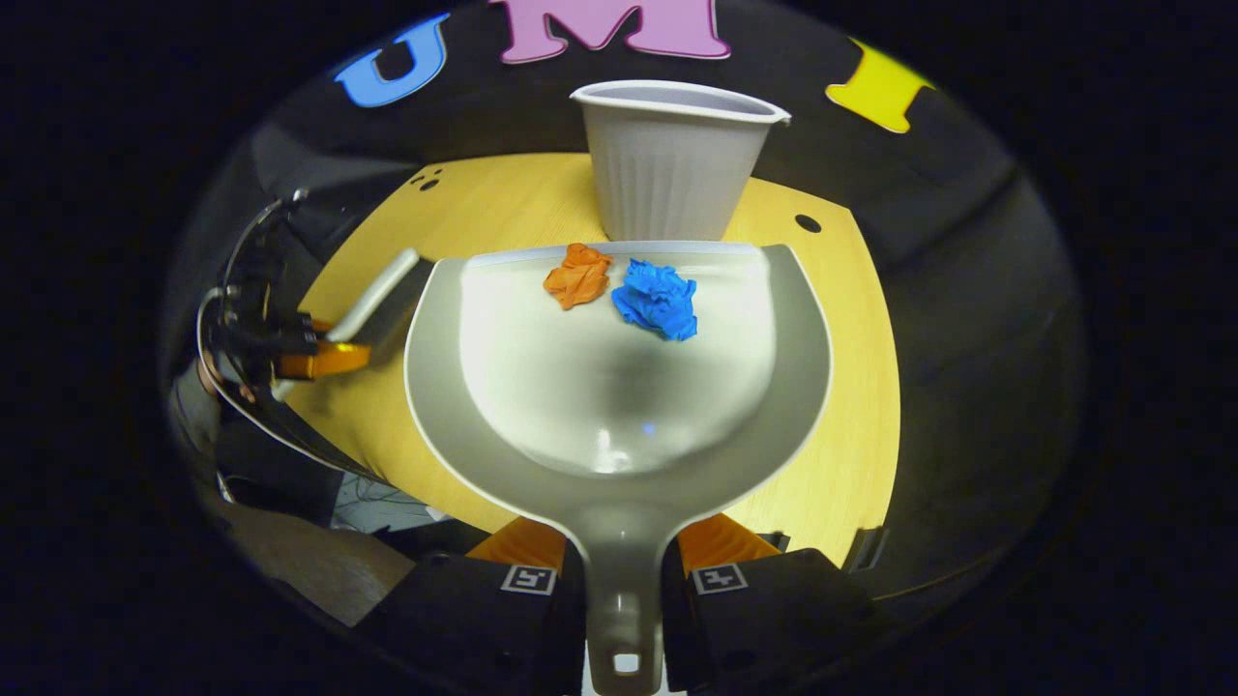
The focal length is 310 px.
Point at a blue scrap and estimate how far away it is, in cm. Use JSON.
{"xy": [651, 301], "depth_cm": 16.3}
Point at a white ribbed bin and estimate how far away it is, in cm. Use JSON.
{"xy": [677, 131], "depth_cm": 18.5}
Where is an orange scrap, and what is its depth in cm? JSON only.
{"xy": [577, 281], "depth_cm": 17.0}
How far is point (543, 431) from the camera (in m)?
0.153
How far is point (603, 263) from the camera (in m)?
0.170
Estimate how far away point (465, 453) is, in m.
0.120
